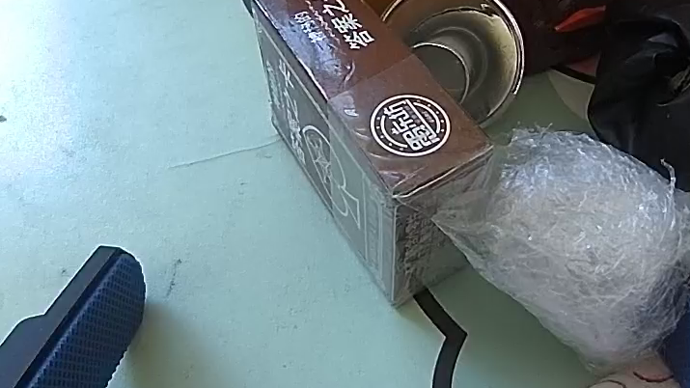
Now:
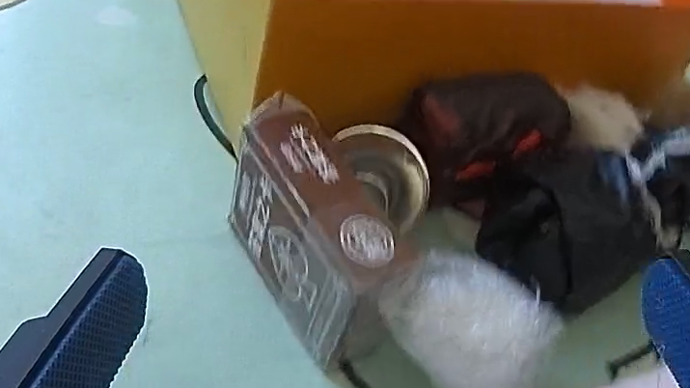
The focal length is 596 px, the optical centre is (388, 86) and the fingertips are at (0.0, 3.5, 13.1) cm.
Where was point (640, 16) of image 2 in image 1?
out of view
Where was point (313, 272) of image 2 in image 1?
[350, 181]
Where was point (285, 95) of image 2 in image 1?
out of view
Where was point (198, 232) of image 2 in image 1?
[239, 144]
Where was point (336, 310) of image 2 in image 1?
[382, 229]
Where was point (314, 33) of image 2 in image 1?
out of view
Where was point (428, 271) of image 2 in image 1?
[511, 163]
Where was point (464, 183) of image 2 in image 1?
[569, 37]
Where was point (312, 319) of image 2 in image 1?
[365, 241]
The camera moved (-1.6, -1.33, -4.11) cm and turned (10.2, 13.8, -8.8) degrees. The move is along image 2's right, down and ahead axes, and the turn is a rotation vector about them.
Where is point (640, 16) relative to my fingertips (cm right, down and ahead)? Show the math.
In image 1: out of view, so can't triangulate
Estimated depth ≈ 23.3 cm
Right of the camera ≈ 10.6 cm
Down from the camera ≈ -2.9 cm
From the fingertips = (right, down, depth) − fingertips = (10.6, -2.9, 23.3) − (0.0, 3.5, 13.1) = (10.6, -6.4, 10.2) cm
If I closed now, would that point be between the fingertips? no
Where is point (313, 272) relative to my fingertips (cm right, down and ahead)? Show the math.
In image 1: (350, 181)
Lens distortion: small
Corrected for the turn = (350, 181) rotated by (-10.2, -13.8, 8.8) degrees = (171, 283)
Shift in x = 171 − 313 = -142 px
Pixels from centre = 171 − 388 = -217 px
Depth = (focal length × move right − pixels from centre × move ahead) ÷ shift = (596 × (-1.6) − (-217) × (-4.11)) ÷ (-142) = (-953.6 − 891.87) ÷ (-142) = -1845.47 ÷ (-142) = 13.0 cm
Right of the camera ≈ -1.7 cm
Down from the camera ≈ 4.2 cm
From the fingertips = (right, down, depth) − fingertips = (-1.7, 4.2, 13.0) − (0.0, 3.5, 13.1) = (-1.7, 0.7, -0.1) cm
If I closed now, would that point be between the fingertips? yes
